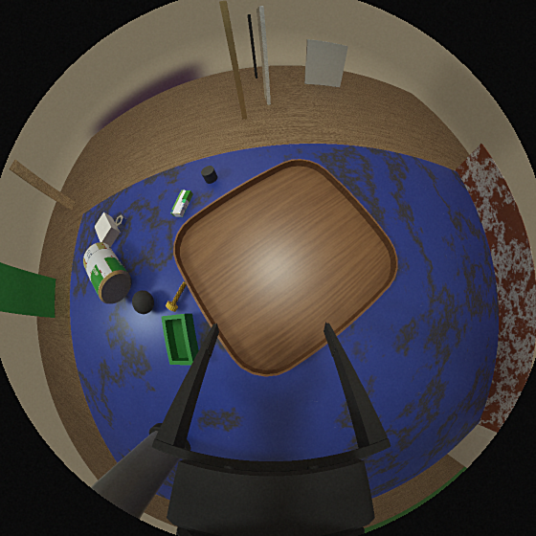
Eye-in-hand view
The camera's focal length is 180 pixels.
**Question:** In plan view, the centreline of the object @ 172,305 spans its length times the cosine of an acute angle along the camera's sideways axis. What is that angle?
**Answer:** 59 degrees.

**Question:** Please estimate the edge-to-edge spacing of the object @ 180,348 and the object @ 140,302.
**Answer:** 3.0 cm.

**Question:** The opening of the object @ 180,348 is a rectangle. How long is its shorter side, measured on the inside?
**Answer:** 3.0 cm.

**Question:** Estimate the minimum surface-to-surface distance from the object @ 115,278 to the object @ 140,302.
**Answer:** 3.7 cm.

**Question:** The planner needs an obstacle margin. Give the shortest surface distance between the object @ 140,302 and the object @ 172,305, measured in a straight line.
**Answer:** 2.6 cm.

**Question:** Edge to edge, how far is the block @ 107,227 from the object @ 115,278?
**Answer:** 2.4 cm.

